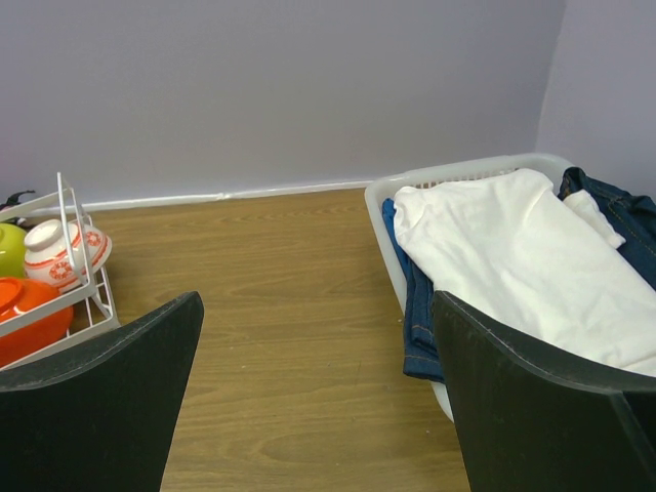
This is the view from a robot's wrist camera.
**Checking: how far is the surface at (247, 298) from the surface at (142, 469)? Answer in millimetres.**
437 millimetres

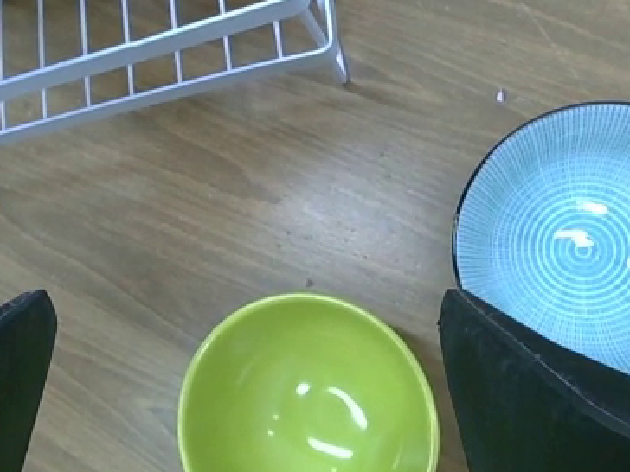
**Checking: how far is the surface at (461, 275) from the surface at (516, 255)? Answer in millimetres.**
46 millimetres

